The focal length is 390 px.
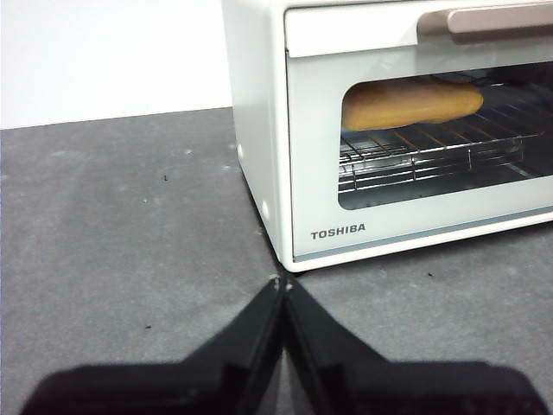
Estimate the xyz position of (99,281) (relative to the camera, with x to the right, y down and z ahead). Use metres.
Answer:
(-0.151, 0.061, 0.326)

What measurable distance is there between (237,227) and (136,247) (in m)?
0.095

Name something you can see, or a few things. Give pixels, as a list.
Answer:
- wire rack [415, 151]

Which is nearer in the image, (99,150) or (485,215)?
(485,215)

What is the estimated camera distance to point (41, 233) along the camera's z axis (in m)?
0.392

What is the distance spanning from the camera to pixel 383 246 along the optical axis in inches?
11.65

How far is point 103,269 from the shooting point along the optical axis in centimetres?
33.9

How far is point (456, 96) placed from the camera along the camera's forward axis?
13.48 inches

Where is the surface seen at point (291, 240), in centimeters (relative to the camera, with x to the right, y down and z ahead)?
(0.6, 2.3, 27.4)

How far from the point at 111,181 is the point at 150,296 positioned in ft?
0.743

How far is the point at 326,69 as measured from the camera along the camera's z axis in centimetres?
21.8

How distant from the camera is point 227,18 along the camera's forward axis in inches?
13.85

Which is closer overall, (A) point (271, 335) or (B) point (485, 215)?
(A) point (271, 335)

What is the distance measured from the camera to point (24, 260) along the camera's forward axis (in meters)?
0.353

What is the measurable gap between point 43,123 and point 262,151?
0.576m

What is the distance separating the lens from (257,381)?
0.080 metres

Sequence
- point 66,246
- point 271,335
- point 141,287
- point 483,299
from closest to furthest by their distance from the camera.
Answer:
1. point 271,335
2. point 483,299
3. point 141,287
4. point 66,246

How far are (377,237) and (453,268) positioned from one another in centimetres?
7.8
